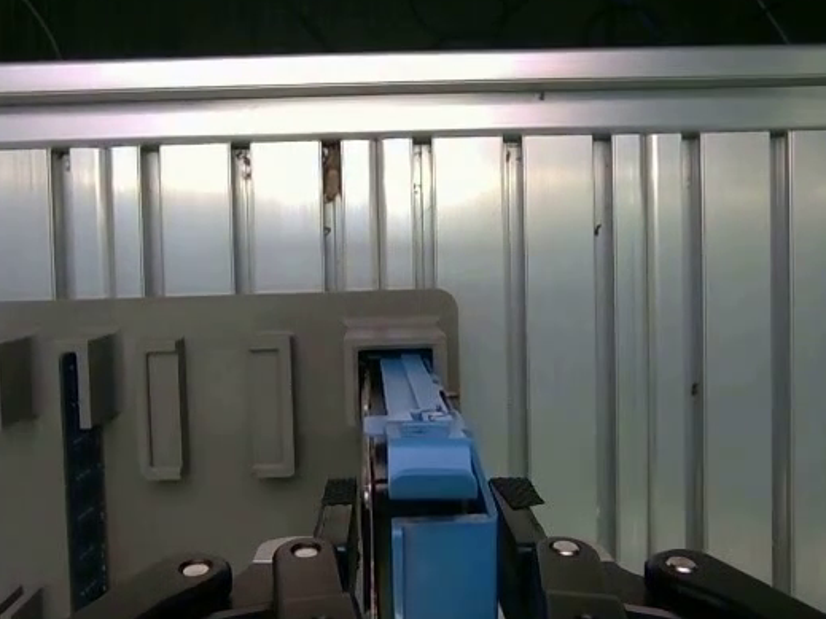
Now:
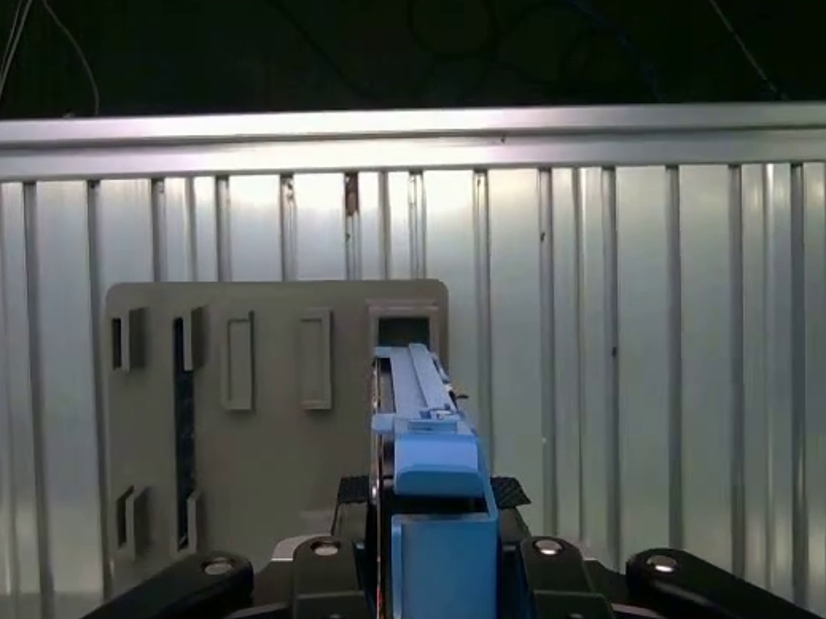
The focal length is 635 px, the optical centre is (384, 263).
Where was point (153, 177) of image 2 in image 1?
[54, 148]
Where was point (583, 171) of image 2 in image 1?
[654, 139]
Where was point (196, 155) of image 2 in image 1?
[115, 117]
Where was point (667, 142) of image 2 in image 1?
[773, 99]
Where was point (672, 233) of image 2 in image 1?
[778, 225]
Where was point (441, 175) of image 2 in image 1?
[457, 145]
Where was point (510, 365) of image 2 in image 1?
[552, 410]
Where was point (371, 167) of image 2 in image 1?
[359, 134]
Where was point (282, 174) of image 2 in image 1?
[235, 143]
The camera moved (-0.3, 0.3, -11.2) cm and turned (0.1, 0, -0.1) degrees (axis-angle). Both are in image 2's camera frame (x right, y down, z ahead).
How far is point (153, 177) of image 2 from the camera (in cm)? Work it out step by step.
Same point in image 1: (54, 148)
Lens distortion: small
With the camera's turn undone = (54, 148) rotated by (-0.1, 0, 0.1) degrees = (54, 149)
Parallax in x = 54 - 153 = -99 px
Pixels from centre = 54 - 384 = -330 px
Depth = (focal length · move right - pixels from centre · move ahead) / parallax = (635 · (-0.3) - (-330) · (-11.2)) / (-99) = (-190.5 - 3696) / (-99) = -3886.5 / (-99) = 39.3 cm
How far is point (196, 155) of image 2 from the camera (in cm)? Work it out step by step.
Same point in image 1: (115, 117)
Lens distortion: small
With the camera's turn undone = (115, 117) rotated by (-0.1, 0, 0.1) degrees = (115, 118)
Parallax in x = 115 - 196 = -81 px
Pixels from centre = 115 - 384 = -269 px
Depth = (focal length · move right - pixels from centre · move ahead) / parallax = (635 · (-0.3) - (-269) · (-11.2)) / (-81) = (-190.5 - 3012.8) / (-81) = -3203.3 / (-81) = 39.5 cm
